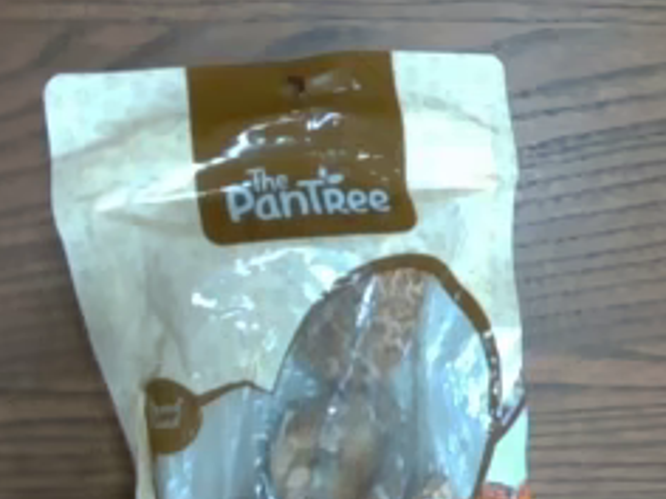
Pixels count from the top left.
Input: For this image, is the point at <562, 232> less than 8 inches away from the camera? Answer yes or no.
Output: no
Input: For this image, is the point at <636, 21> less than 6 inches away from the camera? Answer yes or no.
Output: no
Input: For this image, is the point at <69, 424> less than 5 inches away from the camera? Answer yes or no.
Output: no
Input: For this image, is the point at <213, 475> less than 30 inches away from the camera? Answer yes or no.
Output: yes
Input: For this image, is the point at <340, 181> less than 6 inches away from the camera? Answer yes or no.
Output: no
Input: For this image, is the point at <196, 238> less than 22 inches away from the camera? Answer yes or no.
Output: yes
